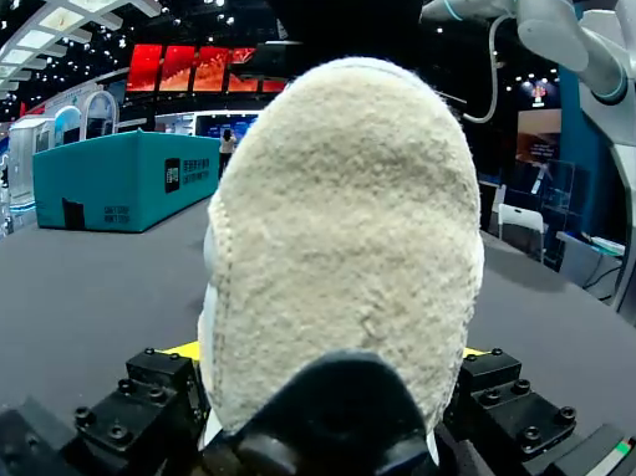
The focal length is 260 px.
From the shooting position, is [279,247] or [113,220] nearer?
[279,247]

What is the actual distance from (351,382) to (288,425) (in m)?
0.02

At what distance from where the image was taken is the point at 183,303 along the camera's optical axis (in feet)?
0.57

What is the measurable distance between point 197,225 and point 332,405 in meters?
0.37

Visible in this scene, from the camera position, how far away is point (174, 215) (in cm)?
41.0

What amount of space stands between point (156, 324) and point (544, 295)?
366mm

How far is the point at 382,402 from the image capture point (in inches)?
1.74

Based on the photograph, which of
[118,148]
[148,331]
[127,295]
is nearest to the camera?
[148,331]

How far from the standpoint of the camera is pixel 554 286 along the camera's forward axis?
0.751 ft

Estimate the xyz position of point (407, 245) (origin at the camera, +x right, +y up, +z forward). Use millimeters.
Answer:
(18, -1, 51)

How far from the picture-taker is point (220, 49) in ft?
14.90

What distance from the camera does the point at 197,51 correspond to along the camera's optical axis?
4410 mm

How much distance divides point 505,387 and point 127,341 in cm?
18.9

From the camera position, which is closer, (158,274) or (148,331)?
(148,331)

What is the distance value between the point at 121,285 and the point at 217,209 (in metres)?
0.20

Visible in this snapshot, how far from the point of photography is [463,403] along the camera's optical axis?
59 mm

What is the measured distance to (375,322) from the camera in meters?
0.05

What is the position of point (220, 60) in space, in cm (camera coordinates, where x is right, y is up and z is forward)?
(-224.3, 399.6, 464.5)

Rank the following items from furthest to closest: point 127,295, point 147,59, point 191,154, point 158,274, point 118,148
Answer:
point 147,59 → point 191,154 → point 118,148 → point 158,274 → point 127,295

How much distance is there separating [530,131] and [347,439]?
470.4cm

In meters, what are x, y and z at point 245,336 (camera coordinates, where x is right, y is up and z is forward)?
(-0.015, -0.020, 0.051)

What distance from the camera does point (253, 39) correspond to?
15.188 ft

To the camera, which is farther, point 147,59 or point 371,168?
point 147,59
